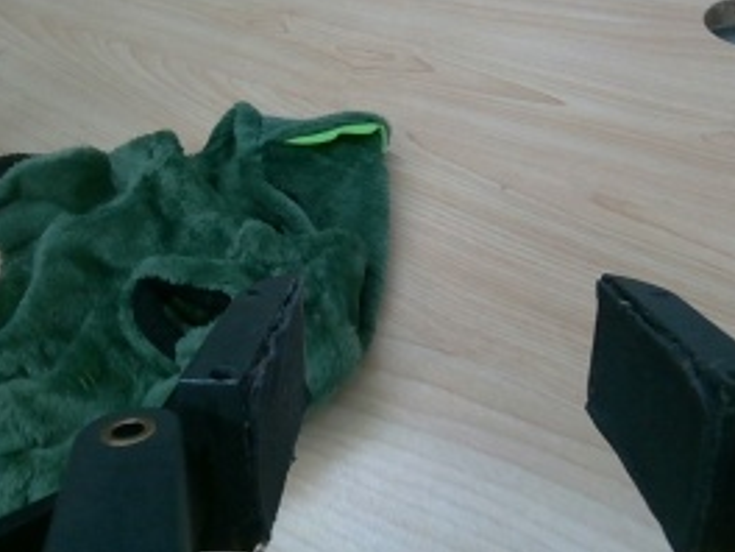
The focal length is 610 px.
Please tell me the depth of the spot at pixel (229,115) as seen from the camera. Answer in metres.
Roughly 0.281 metres.
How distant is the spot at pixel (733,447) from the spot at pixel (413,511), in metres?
It's about 0.121 metres.
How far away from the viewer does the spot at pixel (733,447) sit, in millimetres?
I'd say 69 millimetres.
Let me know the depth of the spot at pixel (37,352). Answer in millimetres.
The camera is 206 millimetres from the spot at pixel (37,352).
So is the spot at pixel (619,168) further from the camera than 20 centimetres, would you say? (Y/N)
Y
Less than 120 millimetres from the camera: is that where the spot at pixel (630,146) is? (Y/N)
N
